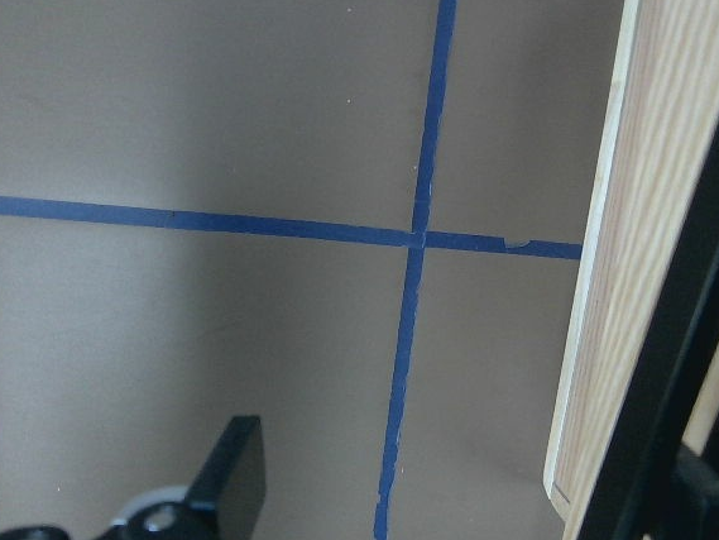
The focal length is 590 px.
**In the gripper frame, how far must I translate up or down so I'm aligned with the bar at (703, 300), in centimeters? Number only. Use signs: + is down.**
-4.7

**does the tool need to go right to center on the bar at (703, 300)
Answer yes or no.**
yes

